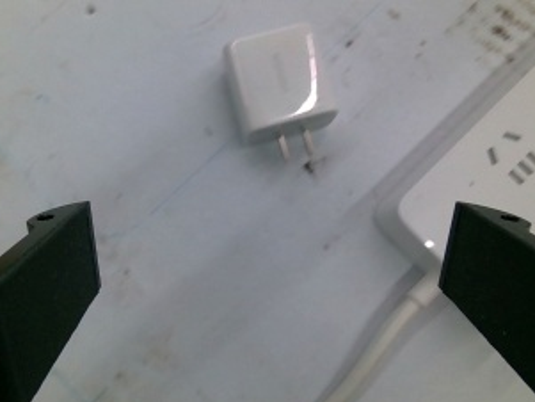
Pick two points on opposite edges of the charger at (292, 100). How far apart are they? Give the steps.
Physical span ~ 4.8 cm
Opposite edges: (237, 115), (332, 90)
Apparent span = sqrt((332 - 237)**2 + (115 - 90)**2) = 98 px
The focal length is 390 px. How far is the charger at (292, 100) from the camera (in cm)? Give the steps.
Depth = focal length * physical span / apparent span = 390 * 4.8 / 98 = 19.1 cm
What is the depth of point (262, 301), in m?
0.199
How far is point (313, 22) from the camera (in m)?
0.221
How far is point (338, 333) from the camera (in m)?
0.197
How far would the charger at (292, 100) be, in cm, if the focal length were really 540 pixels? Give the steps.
Depth = focal length * physical span / apparent span = 540 * 4.8 / 98 = 26.4 cm
